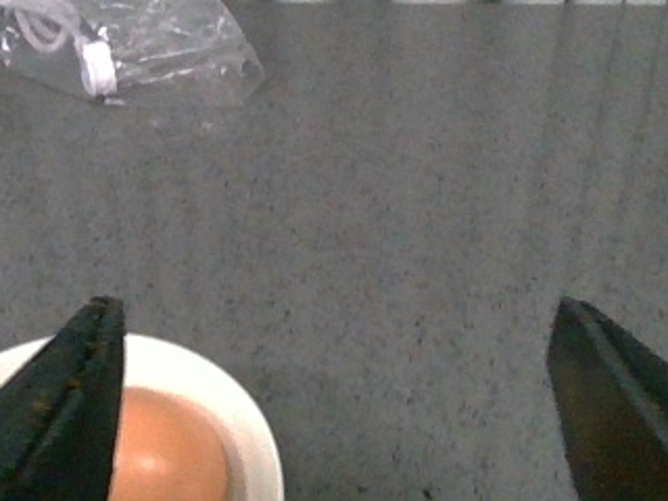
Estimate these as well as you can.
Tell me the along-axis distance from the gripper's tips to the bowl at pixel (253, 443). [mm]
88mm
Before grasping the egg at pixel (163, 464), should you move the gripper right? Return a boolean.
false
Quick check: fingertips to the egg at pixel (163, 464), along the approach axis, how far in mm?
83mm
Sideways move to line up with the bowl at pixel (253, 443), please. [mm]
10mm to the left
For alignment with the bowl at pixel (253, 443), how much vertical motion in the tool frame does the gripper need in mm?
127mm down
